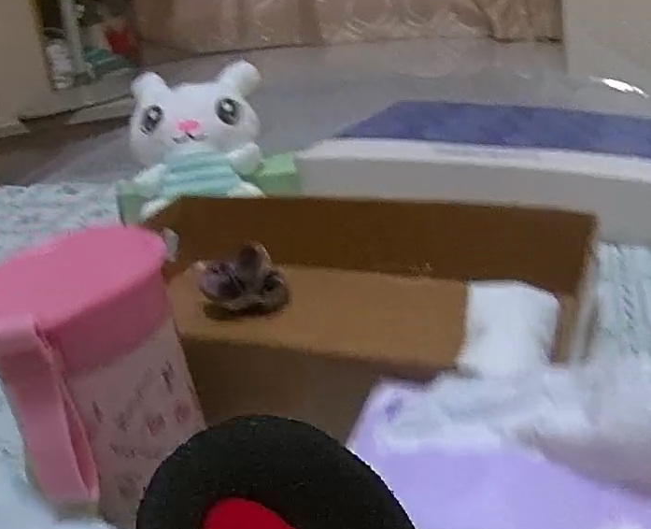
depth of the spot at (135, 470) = 0.281 meters.
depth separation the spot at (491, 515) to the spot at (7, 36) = 1.572 meters.
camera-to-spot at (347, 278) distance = 0.535 meters.
